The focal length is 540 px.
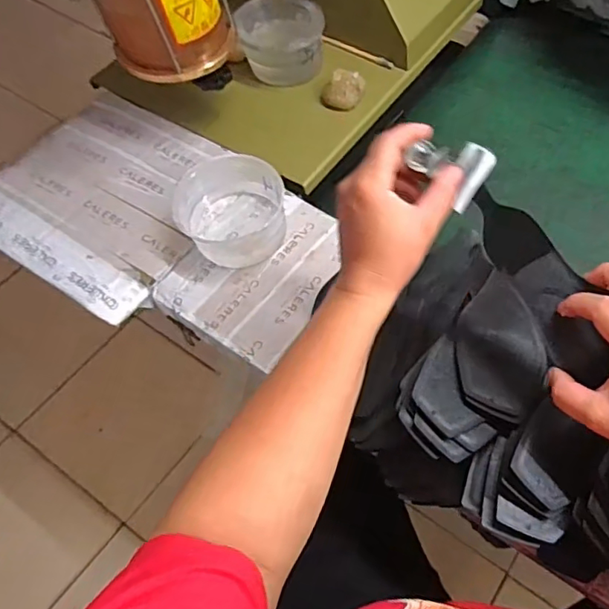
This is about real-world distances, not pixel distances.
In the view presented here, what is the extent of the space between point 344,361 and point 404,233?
0.329ft

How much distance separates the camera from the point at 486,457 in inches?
16.52

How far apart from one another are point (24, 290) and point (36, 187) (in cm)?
102.1

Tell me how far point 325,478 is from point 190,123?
0.530m

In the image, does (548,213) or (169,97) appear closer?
(548,213)

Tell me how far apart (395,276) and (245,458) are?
0.160 metres

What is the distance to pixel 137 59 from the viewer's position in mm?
681

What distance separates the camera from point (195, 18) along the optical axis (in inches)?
24.61

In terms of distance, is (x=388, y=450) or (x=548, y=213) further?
(x=548, y=213)

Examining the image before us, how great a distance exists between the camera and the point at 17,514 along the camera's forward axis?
1409 mm

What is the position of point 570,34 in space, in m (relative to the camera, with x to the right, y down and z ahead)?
(0.434, -0.440, 0.827)

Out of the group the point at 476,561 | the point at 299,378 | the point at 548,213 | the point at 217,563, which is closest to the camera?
the point at 217,563

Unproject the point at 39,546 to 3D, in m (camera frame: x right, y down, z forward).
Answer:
(-0.577, 0.554, 1.384)

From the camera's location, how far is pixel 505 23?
907 millimetres

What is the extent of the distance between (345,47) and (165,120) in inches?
10.30

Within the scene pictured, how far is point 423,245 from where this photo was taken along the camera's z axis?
0.385 metres

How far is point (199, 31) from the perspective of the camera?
2.085 feet

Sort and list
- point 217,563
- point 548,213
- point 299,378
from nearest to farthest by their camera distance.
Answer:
point 217,563
point 299,378
point 548,213

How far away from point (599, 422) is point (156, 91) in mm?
666

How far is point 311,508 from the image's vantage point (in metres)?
0.396

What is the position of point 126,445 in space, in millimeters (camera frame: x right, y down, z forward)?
(-415, 350, 1459)

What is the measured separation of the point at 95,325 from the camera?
159.2cm

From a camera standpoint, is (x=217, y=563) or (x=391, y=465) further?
(x=391, y=465)
